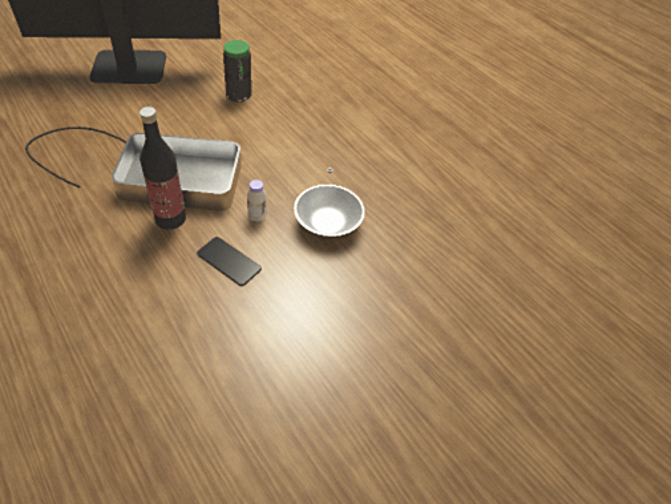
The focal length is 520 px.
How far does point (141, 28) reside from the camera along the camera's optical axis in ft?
5.05

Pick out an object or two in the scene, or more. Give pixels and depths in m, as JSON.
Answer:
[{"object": "bottle", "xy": [257, 201], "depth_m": 1.223}, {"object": "jar", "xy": [237, 71], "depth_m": 1.486}, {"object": "bin", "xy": [194, 170], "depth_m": 1.360}]

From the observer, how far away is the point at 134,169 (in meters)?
1.34

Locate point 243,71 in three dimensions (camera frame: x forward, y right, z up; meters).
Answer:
(1.494, -0.262, 0.502)

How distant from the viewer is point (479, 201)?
4.570 ft

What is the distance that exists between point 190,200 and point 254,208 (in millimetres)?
163

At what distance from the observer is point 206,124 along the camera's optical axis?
1.49 meters

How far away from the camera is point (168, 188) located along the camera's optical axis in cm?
113.4

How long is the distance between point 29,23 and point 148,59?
341mm

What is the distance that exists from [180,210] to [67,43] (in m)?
0.92

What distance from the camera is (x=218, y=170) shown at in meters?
1.37

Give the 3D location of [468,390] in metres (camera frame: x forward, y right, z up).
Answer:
(1.046, 0.257, -0.273)

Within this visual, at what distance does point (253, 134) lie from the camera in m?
1.48

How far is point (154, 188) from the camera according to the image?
1.13m
